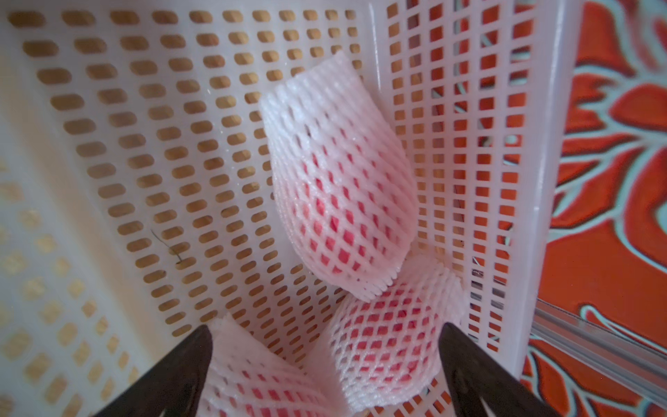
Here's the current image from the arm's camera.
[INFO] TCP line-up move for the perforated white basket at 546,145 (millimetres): right 118, up 58
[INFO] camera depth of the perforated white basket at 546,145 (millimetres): 127
